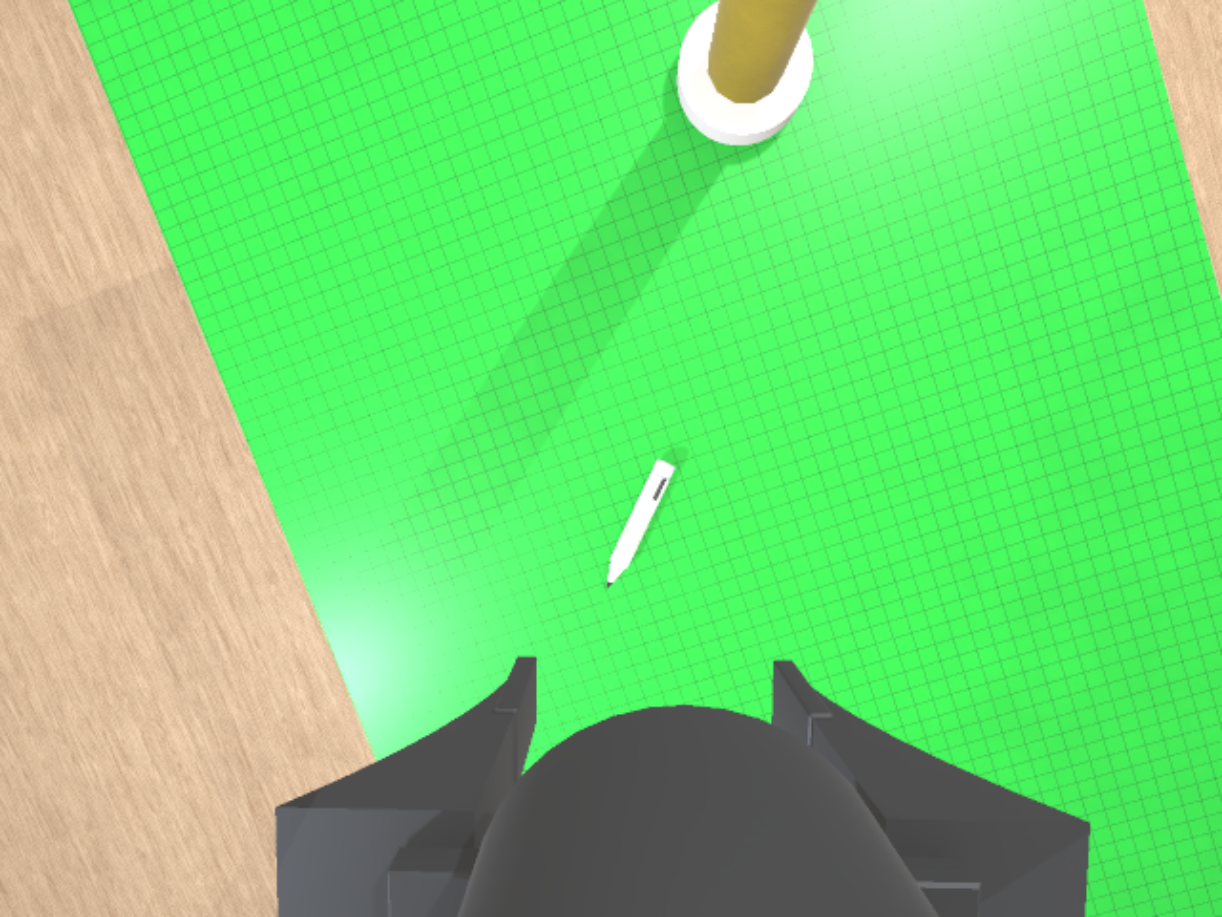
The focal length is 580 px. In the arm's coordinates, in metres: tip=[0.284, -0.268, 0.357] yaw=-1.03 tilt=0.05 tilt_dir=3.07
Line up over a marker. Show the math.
Marker: pixel (640, 518)
Where the gripper would land: (643, 506)
Offset right in the picture ≈ -0.002 m
Offset up in the picture ≈ -0.009 m
Picture right, in the arm's axes = (cos(yaw), sin(yaw)) = (cos(-1.03), sin(-1.03)) = (0.515, -0.857)
Picture up, in the arm's axes = (-sin(yaw), cos(yaw)) = (0.857, 0.515)
Move = offset right × picture right + offset up × picture up = -0.002 × (0.515, -0.857) + (-0.009) × (0.857, 0.515) = (-0.009, -0.003) m
New position = tip + move = (0.284, -0.268) + (-0.009, -0.003) = (0.275, -0.271) m
Distance to move = √((-0.009)² + (-0.003)²) = 0.009 m
Already lined up (within 0.02 m)? 0.009 < 0.02, so yes
